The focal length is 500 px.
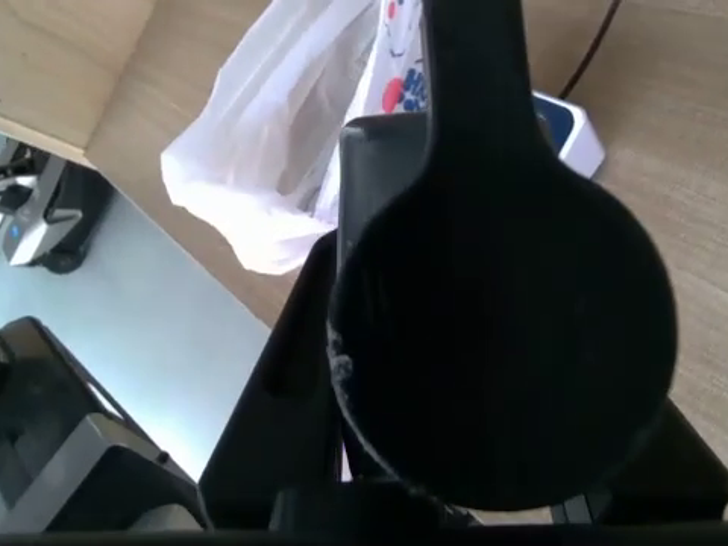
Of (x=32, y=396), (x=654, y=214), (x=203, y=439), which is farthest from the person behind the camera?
(x=203, y=439)

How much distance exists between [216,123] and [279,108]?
0.061 meters

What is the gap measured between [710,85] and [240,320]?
1374 mm

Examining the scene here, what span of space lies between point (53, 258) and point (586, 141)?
2098mm

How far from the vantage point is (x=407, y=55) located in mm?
368

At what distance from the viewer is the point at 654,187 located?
12.69 inches

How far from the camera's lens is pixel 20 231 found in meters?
1.852

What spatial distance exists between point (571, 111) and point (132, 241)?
6.169 ft

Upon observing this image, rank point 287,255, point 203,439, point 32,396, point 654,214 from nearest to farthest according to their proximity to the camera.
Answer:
point 654,214 → point 287,255 → point 32,396 → point 203,439

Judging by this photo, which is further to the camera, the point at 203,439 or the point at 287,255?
the point at 203,439

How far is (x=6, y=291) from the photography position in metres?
2.277

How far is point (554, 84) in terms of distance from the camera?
0.374 m

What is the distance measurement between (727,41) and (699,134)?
6.8 cm

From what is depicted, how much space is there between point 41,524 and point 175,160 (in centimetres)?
33.5

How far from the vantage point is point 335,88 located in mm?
474

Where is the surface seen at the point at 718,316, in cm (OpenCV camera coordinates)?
(21.2, 2.6, 28.9)

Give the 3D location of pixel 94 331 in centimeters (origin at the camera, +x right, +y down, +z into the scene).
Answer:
(-99.9, 21.7, 187.9)

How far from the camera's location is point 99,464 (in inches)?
17.52

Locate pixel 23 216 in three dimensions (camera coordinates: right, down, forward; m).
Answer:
(-1.254, -0.211, 1.867)

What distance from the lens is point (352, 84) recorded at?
1.518ft

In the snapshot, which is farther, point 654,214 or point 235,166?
point 235,166

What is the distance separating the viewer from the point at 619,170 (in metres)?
0.337
